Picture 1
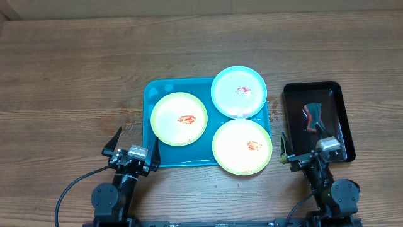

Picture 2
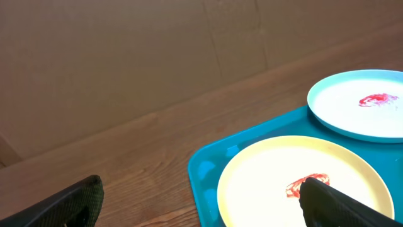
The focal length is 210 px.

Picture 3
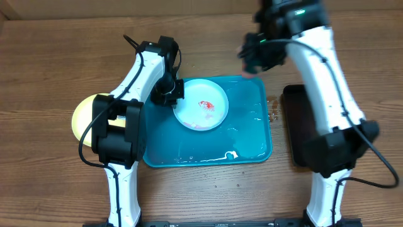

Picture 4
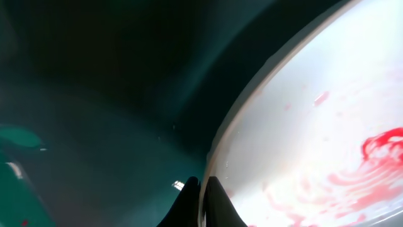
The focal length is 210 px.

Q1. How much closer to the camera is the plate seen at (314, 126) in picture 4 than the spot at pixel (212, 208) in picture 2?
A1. 18.5 cm

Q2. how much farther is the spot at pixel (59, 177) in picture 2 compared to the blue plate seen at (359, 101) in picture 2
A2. around 11.2 cm

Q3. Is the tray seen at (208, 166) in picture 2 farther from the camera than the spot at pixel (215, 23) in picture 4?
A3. yes

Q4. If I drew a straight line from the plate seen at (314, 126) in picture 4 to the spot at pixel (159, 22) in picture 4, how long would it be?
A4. around 7.9 cm

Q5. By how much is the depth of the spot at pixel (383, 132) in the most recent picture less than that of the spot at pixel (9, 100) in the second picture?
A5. 44.8 cm

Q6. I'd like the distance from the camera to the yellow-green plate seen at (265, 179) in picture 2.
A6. around 28.6 cm

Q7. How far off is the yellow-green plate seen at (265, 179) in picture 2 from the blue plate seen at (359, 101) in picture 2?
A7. around 23.0 cm

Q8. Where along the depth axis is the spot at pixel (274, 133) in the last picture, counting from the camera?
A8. around 9.0 cm

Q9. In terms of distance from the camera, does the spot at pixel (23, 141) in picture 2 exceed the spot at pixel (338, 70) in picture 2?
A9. yes

